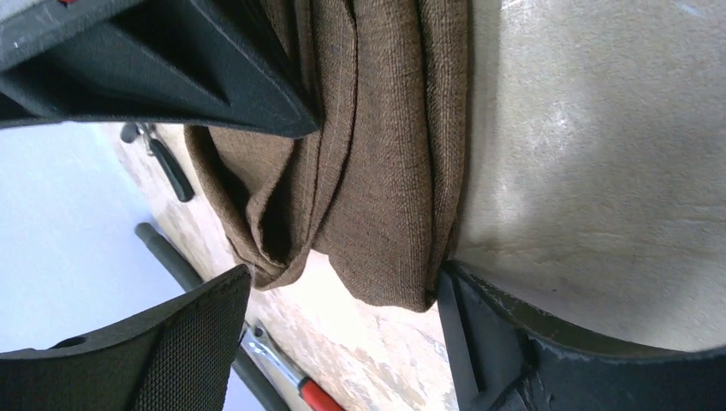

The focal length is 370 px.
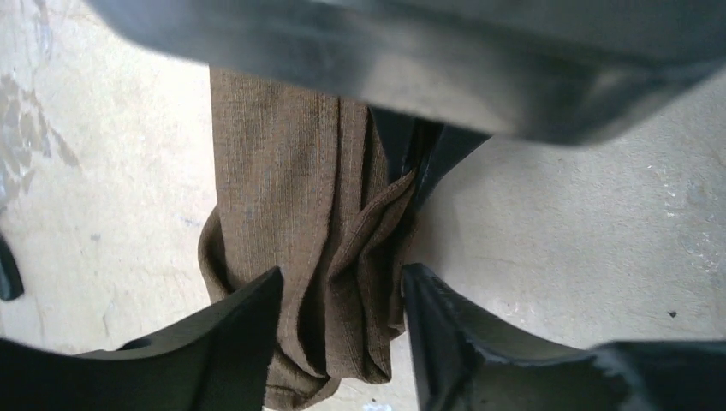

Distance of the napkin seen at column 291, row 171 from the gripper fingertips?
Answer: 2.5 inches
